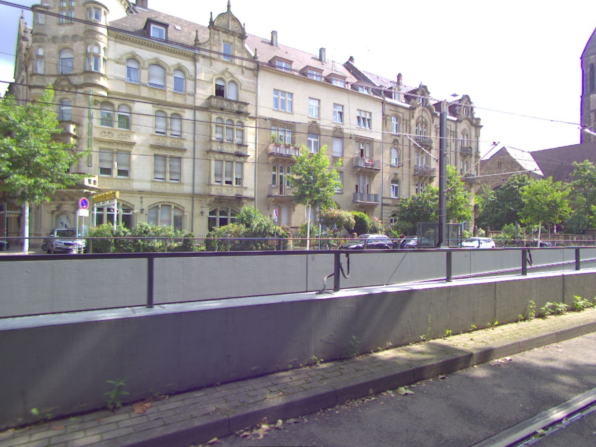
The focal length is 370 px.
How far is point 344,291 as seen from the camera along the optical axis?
14411mm

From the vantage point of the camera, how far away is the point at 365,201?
133 ft

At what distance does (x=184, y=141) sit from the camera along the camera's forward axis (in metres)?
29.8

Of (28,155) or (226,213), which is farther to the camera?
(226,213)

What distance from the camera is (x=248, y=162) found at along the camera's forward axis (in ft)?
108

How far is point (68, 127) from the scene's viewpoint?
81.9ft

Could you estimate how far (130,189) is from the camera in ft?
89.7

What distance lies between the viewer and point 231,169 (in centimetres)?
3123

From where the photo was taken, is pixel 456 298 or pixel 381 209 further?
pixel 381 209

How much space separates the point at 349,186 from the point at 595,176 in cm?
4952

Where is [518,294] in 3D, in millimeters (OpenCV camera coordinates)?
(3464, 1075, 5958)

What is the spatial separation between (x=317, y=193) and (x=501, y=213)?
52.6m

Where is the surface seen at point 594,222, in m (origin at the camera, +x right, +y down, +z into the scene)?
(42.38, -0.16, 54.71)

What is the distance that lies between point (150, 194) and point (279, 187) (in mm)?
15813

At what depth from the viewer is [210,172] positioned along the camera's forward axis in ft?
98.7

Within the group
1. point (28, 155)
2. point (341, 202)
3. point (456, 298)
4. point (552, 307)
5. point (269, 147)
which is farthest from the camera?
point (341, 202)

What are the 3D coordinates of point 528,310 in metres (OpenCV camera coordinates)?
(3.69, 1.34, 6.08)

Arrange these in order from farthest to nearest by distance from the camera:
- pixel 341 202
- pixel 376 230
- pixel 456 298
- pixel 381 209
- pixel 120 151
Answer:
pixel 381 209
pixel 341 202
pixel 376 230
pixel 120 151
pixel 456 298

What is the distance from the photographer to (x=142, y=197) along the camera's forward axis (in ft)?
91.6

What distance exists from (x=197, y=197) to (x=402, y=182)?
25.3 m

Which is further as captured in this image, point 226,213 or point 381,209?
point 381,209

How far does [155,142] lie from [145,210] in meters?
5.21

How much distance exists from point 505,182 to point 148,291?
70.5 meters
